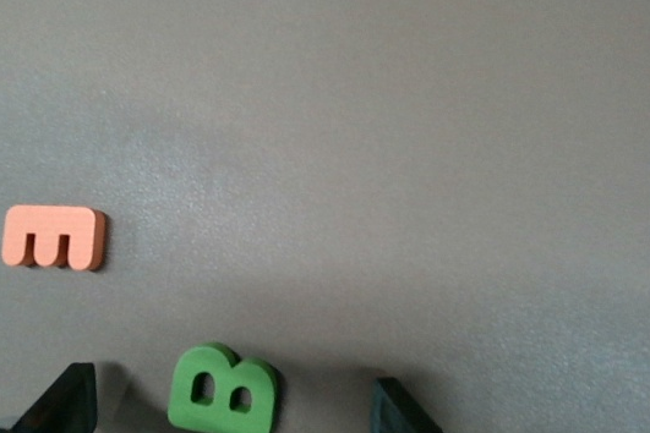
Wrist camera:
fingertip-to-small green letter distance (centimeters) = 2.5
